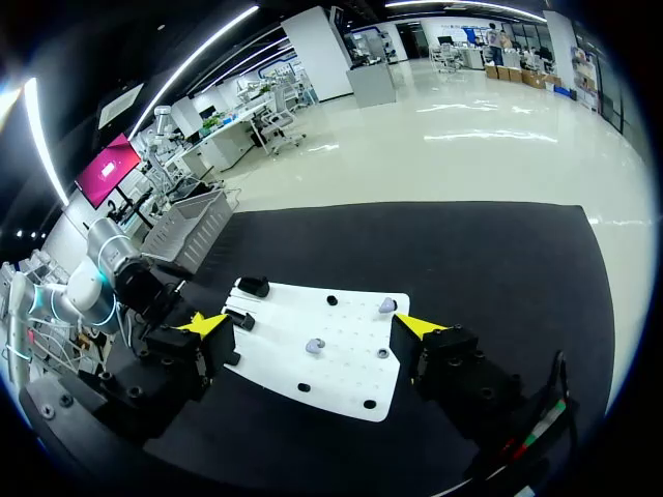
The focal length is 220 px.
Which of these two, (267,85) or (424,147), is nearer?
(424,147)

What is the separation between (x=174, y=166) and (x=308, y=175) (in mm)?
3575

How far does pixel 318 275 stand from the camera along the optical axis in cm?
33.4

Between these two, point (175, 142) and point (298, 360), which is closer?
point (298, 360)

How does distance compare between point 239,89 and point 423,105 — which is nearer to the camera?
point 423,105

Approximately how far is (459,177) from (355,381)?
171.8 centimetres

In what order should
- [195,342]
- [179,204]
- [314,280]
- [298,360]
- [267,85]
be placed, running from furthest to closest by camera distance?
[267,85] > [179,204] > [314,280] > [298,360] > [195,342]

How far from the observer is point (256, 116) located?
123.02 inches

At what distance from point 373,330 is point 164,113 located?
3129 millimetres

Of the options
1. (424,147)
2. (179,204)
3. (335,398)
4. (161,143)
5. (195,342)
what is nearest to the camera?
(195,342)

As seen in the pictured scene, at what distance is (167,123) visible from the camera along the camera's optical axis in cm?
211.0

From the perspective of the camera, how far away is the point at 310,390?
21.5 centimetres

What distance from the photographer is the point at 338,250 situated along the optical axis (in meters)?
0.354

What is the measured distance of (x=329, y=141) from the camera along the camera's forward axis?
2708 millimetres

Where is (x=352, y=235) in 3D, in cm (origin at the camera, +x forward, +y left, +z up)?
(36.2, -5.6, 1.0)

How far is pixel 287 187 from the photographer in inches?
88.76

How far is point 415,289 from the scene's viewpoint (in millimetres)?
259

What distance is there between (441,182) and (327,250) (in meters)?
1.494

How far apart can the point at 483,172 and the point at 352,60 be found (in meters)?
4.510

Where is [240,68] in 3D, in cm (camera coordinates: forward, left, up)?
(467.6, 231.4, 513.1)

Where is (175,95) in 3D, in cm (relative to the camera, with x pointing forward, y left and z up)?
(443.3, 432.9, 441.7)

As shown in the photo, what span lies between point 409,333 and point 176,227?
840mm

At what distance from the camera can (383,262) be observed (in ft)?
1.003
